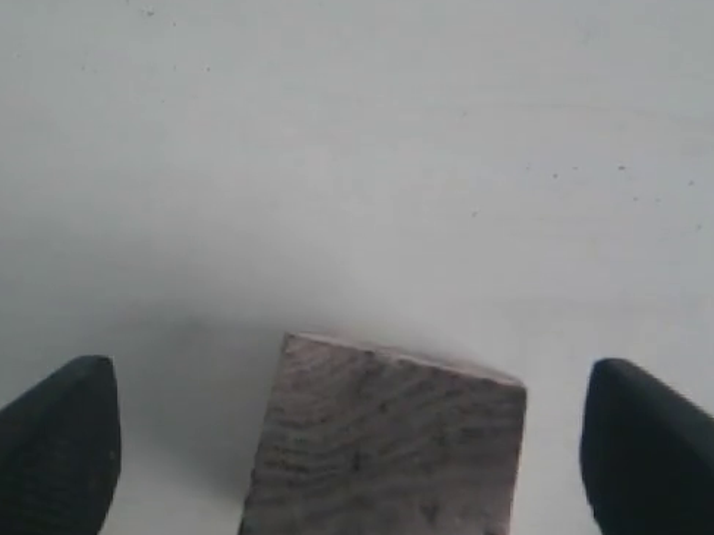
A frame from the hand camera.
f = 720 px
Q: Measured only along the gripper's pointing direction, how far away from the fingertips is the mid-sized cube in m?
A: 0.005m
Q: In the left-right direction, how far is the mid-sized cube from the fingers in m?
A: right: 0.007m
